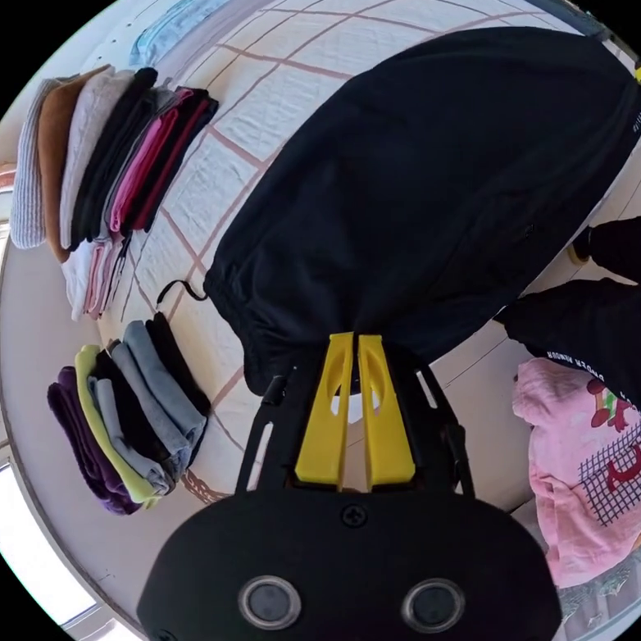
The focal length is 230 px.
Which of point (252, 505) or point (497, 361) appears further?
point (497, 361)

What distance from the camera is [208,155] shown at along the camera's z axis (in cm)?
38.2

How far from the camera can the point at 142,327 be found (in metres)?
0.432

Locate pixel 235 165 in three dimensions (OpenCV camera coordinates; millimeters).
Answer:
(-161, -283, 359)

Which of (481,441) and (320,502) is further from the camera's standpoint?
(481,441)

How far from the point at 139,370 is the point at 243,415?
0.250 meters

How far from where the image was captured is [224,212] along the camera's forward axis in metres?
0.376

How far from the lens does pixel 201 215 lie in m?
0.401

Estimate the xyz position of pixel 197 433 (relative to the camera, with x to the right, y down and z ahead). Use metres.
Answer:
(-0.268, 0.232, 0.419)

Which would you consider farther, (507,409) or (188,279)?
(507,409)

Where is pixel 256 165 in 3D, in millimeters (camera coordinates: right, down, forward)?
(-116, -267, 342)

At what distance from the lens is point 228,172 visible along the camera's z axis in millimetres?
366

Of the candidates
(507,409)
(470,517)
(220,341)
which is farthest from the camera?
(507,409)

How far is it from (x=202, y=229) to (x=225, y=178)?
0.344ft

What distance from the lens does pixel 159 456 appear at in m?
0.349

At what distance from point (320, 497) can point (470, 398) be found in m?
1.034

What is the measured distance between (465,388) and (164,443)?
1031 mm

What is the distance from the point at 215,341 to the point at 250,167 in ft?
1.031

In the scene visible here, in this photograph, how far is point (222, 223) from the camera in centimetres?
37.9

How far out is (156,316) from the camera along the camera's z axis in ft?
1.552

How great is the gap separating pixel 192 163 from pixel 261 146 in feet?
0.649

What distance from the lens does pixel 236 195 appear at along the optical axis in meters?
0.363

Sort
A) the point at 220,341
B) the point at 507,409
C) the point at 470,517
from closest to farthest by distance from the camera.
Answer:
1. the point at 470,517
2. the point at 220,341
3. the point at 507,409
